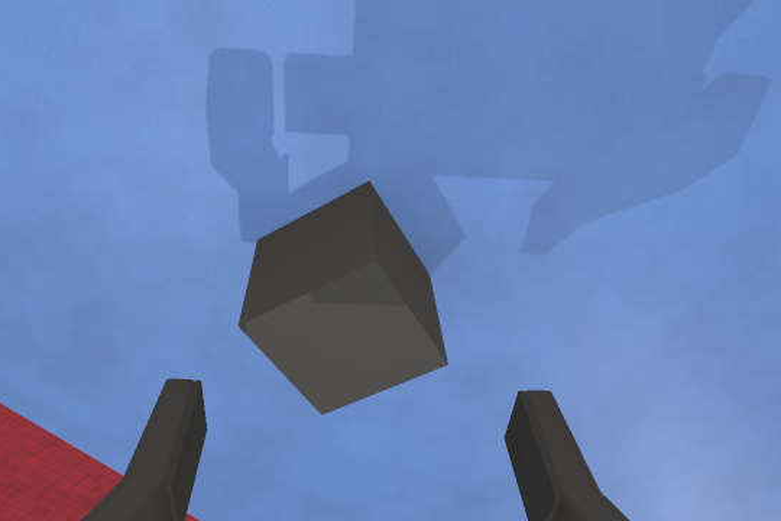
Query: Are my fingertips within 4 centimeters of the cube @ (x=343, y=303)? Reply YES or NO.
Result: YES
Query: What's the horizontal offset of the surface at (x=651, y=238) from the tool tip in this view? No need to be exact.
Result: Right: 10 centimeters
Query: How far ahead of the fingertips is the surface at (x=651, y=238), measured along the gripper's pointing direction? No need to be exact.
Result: ~6 centimeters
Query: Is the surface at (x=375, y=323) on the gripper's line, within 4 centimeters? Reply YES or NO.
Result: YES
